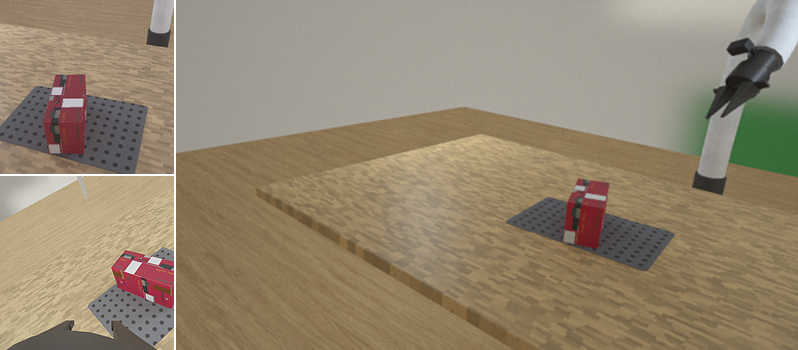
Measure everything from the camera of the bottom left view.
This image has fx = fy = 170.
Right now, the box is 10.6 in from the gripper tips.
